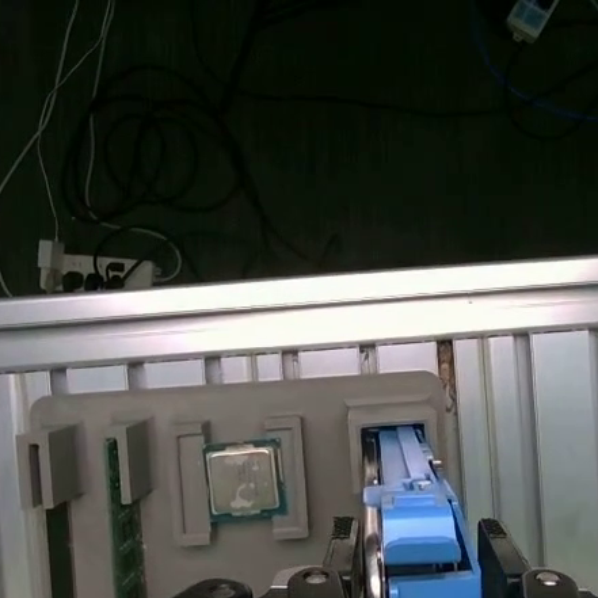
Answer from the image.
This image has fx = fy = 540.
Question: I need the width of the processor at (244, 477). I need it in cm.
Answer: roughly 3.6cm

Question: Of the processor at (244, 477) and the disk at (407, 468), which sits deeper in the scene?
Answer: the processor

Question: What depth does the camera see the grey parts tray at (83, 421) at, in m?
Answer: roughly 0.265m

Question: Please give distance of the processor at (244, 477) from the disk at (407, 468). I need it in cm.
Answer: roughly 10.9cm

